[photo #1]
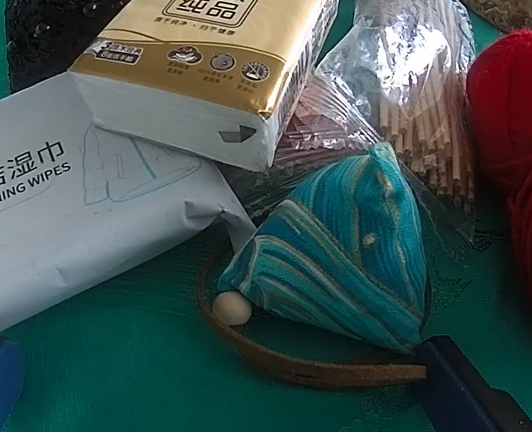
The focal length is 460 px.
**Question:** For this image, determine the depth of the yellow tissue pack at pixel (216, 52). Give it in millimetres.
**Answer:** 103 millimeters

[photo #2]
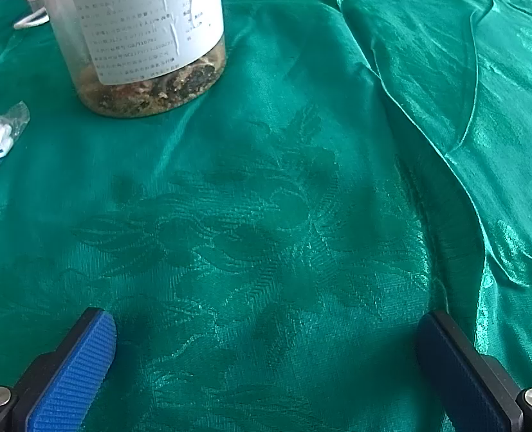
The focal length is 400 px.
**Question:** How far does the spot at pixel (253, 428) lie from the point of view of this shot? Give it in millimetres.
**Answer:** 99 millimeters

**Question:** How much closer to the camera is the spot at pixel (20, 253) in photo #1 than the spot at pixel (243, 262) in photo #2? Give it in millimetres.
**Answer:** 31 millimeters

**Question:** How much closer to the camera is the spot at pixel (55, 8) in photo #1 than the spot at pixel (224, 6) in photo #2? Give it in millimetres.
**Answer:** 95 millimeters

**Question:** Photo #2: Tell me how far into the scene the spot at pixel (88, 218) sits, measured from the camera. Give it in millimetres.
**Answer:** 141 millimeters

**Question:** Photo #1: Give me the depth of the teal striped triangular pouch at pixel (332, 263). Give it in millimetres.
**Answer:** 98 millimeters

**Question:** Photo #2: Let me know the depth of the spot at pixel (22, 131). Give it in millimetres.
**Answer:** 169 millimeters

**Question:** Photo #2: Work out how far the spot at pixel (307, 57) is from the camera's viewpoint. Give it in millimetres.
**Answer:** 198 millimeters

